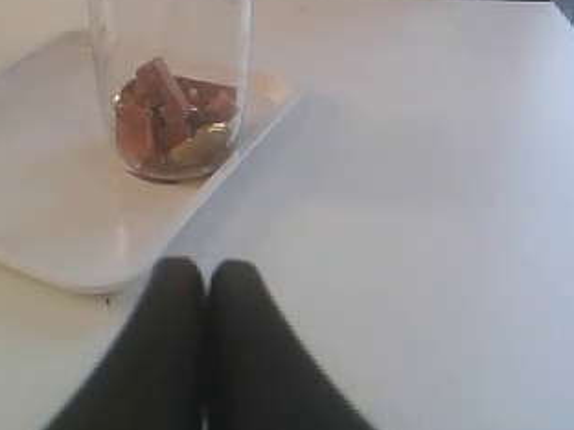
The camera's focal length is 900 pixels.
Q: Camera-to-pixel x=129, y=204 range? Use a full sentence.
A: Along the camera's viewing axis, pixel x=129, y=204 is 46.9 centimetres out.
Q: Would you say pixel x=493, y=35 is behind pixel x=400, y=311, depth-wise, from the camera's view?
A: Yes.
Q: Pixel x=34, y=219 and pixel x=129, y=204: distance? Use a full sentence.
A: Pixel x=34, y=219 and pixel x=129, y=204 are 5.0 centimetres apart.
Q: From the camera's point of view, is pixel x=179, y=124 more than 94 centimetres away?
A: No.
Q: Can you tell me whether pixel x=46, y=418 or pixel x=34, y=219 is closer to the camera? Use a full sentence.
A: Of pixel x=46, y=418 and pixel x=34, y=219, the lower depth value goes to pixel x=46, y=418.
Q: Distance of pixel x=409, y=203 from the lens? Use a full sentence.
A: The depth of pixel x=409, y=203 is 49.1 centimetres.
